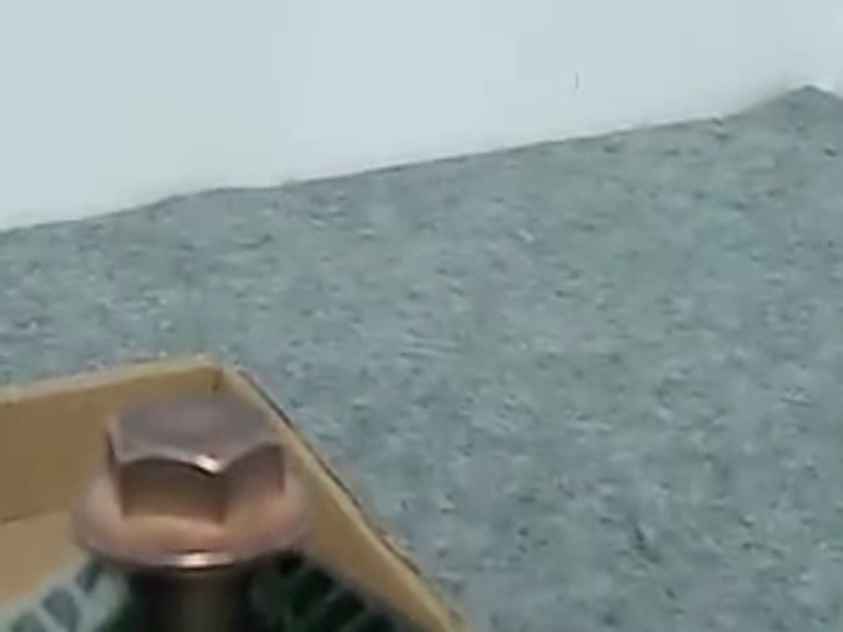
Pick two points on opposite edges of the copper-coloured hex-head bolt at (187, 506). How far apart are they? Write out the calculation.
Real size ~ 1.5 cm
Opposite edges: (181, 399), (191, 569)
Size in pixels = sqrt((191 - 181)**2 + (569 - 399)**2) = 170 px
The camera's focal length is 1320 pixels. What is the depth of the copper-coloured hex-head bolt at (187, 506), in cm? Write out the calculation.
Depth = focal length * real size / size in pixels = 1320 * 1.5 / 170 = 11.6 cm
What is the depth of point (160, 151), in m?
0.568
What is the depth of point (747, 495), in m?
0.413
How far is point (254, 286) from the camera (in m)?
0.485
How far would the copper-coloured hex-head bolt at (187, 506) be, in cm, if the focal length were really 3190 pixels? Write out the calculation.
Depth = focal length * real size / size in pixels = 3190 * 1.5 / 170 = 28.1 cm
